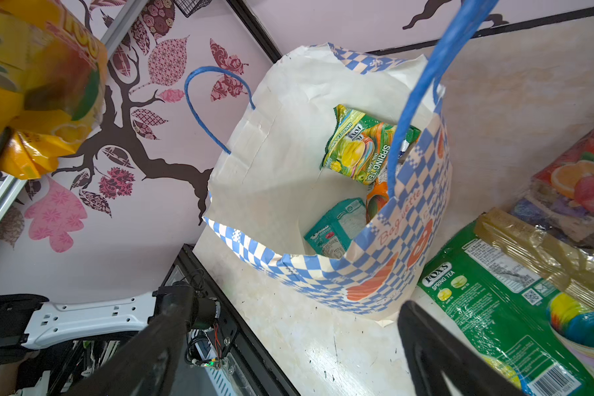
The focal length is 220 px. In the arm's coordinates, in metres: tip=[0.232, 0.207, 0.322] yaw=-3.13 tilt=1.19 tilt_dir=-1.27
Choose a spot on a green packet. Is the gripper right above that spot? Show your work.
Green packet: pixel (492, 294)
Going straight down, the gripper lands at: (426, 350)
Offset right in the picture: about 0.093 m
Offset up in the picture: about 0.048 m
Picture right, in the arm's axes = (cos(yaw), sin(yaw)) = (cos(-3.13), sin(-3.13)) = (-1.000, -0.012)
Picture up, in the arm's axes = (-sin(yaw), cos(yaw)) = (0.012, -1.000)
Move = offset right * picture right + offset up * picture up = 0.093 * (-1.000, -0.012) + 0.048 * (0.012, -1.000) = (-0.092, -0.049) m
Target = tip + move = (0.232, 0.207) + (-0.092, -0.049) = (0.140, 0.158) m
Length of the move = sqrt((-0.092)^2 + (-0.049)^2) = 0.104 m
Lined up (within 0.02 m)? 0.104 >= 0.02, so no
